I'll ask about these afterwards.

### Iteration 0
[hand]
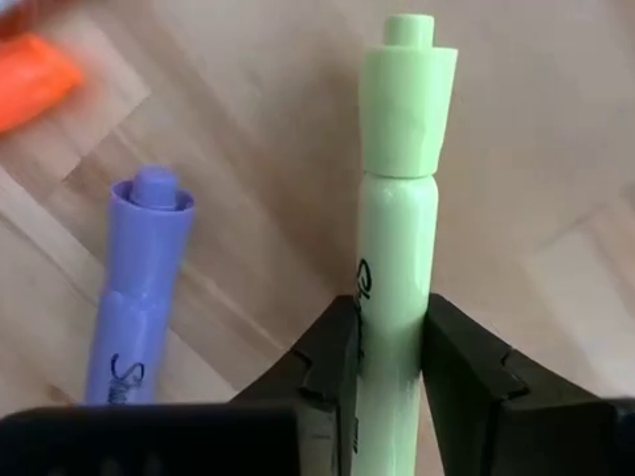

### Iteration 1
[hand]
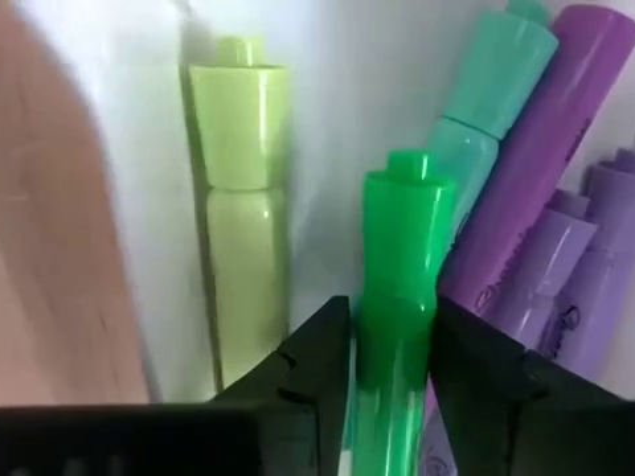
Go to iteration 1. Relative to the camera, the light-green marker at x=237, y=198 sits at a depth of 95 mm.
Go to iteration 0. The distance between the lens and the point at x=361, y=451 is 100 mm.
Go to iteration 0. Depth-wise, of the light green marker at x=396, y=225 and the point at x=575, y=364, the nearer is the light green marker at x=396, y=225.
